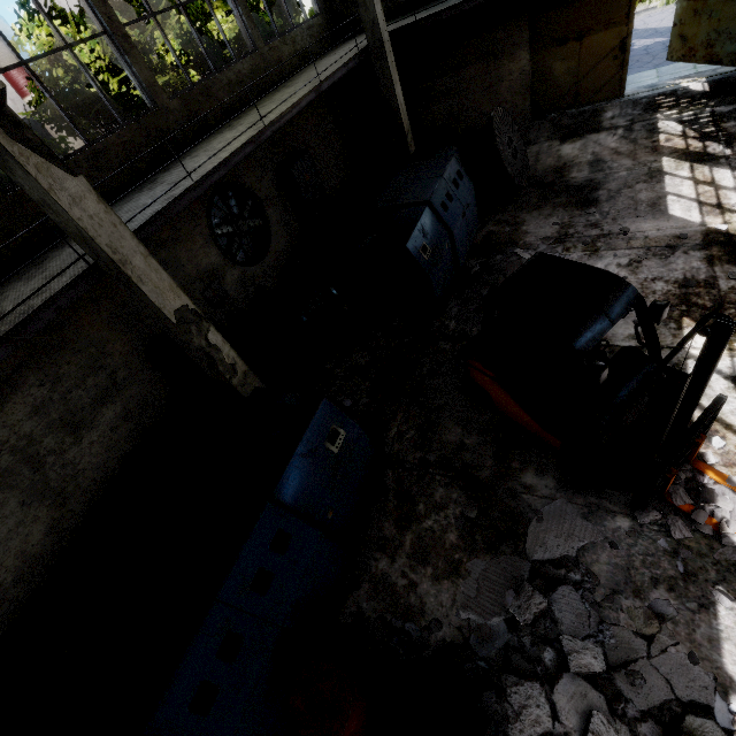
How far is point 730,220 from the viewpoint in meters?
7.02

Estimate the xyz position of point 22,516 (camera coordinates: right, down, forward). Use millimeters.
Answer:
(-6104, 2630, 6500)

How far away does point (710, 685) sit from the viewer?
3432 millimetres

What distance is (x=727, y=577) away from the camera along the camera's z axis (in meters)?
3.87

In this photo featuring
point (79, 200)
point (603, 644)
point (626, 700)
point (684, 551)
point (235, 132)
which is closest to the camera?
point (626, 700)

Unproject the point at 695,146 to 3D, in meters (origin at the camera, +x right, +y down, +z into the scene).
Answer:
(7.92, -5.36, 8.91)

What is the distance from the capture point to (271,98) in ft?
31.9

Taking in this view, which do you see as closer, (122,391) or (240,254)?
(122,391)

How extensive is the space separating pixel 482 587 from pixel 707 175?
986 cm

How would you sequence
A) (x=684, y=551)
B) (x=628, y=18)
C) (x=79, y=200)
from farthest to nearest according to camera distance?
1. (x=628, y=18)
2. (x=79, y=200)
3. (x=684, y=551)

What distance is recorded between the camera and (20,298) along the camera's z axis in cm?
505

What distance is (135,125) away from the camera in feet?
24.9

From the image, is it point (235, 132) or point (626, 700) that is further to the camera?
point (235, 132)

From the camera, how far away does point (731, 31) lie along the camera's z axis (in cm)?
1043

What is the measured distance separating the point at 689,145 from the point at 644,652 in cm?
1110

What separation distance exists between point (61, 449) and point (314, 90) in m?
9.34

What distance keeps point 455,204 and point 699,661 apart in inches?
326

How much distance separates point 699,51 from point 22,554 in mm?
21615

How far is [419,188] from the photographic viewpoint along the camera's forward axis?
827 centimetres

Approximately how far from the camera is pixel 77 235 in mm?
4598

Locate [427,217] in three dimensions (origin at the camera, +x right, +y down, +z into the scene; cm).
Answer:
(124, -314, 771)

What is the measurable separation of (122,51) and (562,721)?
1233cm
